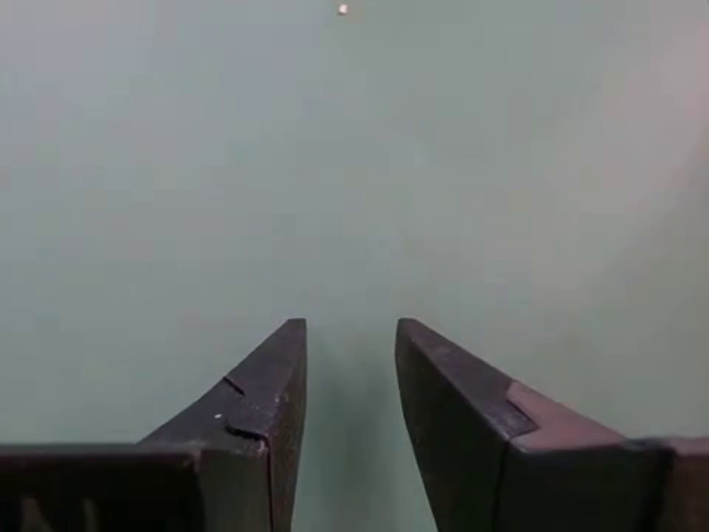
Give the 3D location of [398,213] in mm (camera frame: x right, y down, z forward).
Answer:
(11, -14, 131)

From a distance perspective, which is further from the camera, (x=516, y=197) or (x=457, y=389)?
(x=516, y=197)

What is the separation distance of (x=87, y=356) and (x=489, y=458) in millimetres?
100

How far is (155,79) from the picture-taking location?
0.14 metres

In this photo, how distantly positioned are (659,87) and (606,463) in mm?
139

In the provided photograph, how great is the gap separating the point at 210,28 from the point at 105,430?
0.12 metres

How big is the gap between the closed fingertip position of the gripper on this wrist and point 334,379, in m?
0.01

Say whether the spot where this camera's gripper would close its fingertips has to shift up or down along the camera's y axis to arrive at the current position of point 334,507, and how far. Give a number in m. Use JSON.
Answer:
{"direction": "down", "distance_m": 0.035}

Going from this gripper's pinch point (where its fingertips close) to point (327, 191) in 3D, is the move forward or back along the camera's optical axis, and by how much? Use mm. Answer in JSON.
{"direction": "forward", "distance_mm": 23}

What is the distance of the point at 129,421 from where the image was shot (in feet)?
0.37

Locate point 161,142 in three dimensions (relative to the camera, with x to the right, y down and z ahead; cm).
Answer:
(-5.6, -3.6, 13.7)

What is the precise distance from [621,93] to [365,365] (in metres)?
0.11

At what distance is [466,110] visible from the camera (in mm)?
141

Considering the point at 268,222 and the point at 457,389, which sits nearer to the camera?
the point at 457,389

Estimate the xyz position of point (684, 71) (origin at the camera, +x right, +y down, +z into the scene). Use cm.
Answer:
(9.5, -5.6, 14.7)

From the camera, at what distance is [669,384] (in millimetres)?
114

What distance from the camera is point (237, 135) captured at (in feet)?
0.45

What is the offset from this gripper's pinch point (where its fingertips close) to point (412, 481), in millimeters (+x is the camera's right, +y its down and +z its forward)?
(11, 30, 0)

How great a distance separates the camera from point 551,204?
0.434ft

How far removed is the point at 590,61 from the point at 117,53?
144mm

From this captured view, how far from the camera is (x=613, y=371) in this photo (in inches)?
4.56

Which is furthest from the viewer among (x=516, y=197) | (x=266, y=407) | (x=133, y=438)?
(x=516, y=197)

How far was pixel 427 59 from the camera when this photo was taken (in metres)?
0.15

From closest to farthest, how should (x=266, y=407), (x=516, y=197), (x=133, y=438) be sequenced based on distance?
(x=266, y=407) < (x=133, y=438) < (x=516, y=197)

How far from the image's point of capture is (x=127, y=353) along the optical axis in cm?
11.8

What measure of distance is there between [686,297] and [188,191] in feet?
0.43
